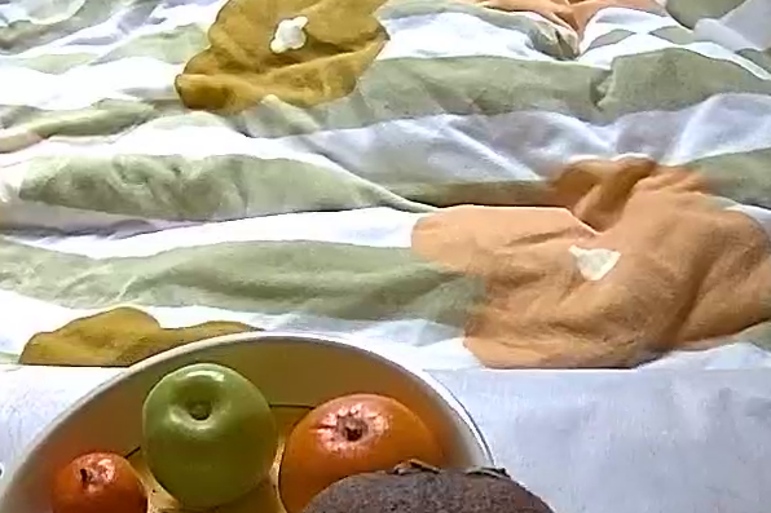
Q1. Rotate the picture 90 degrees anticlockwise: which edge, bottom or top, is the green apple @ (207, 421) now closer to?
[A] top [B] bottom
A1. [B] bottom

Q2. Bucketing x into two bins where bin 0 is the right half, which does the green apple fall in, column 1 or column 0?
[A] column 1 [B] column 0
A2. [A] column 1

